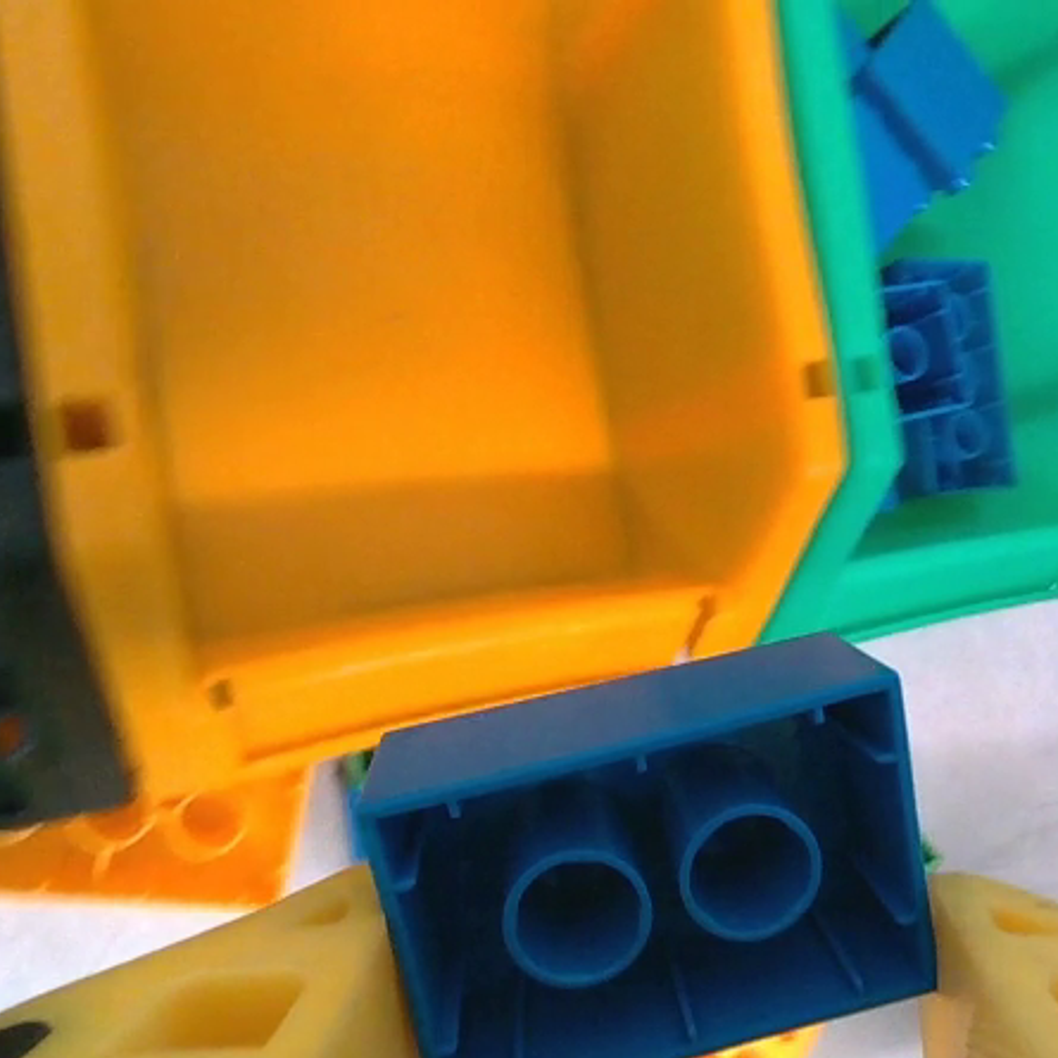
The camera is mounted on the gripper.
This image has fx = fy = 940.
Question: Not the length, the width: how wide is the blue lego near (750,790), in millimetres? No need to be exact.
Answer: 45 mm

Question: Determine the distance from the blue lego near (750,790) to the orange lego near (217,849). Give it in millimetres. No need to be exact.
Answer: 133 mm

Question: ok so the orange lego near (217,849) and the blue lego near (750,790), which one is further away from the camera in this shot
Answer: the orange lego

